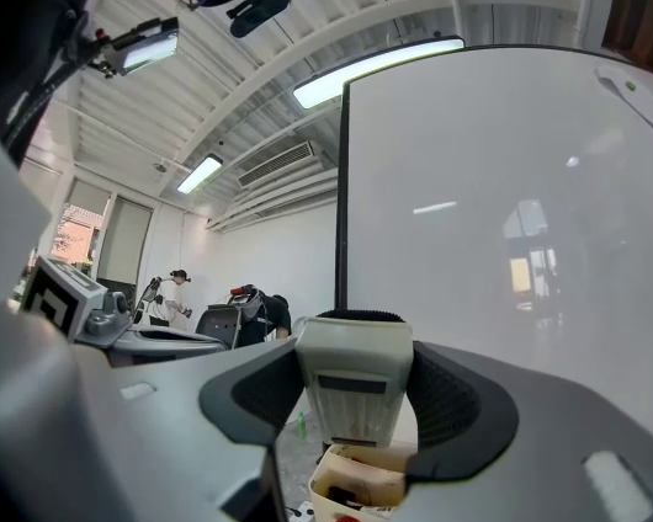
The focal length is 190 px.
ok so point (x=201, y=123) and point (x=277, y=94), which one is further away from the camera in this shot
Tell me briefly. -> Point (x=201, y=123) is further away.
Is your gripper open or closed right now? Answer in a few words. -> Closed on an object
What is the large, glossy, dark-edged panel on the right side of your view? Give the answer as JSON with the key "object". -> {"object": "whiteboard"}
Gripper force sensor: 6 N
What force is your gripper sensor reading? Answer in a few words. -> 6 N
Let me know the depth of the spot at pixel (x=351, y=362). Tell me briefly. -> 0.08 m or so.
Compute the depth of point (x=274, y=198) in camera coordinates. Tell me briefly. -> Its depth is about 2.51 m.
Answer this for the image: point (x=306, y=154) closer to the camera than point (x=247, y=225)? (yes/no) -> Yes
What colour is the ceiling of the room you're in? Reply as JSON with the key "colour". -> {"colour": "white"}
